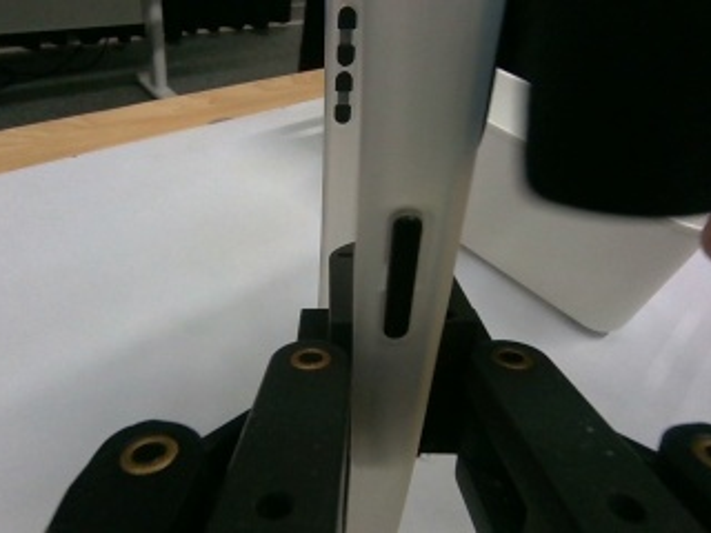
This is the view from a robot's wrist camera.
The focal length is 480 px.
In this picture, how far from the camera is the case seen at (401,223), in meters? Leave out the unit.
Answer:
0.061
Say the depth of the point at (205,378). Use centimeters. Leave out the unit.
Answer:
23.6
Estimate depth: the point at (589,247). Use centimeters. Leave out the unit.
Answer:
28.6
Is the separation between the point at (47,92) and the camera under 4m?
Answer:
Yes.
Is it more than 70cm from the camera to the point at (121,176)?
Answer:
No.
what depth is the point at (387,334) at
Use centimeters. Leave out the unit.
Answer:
7.1
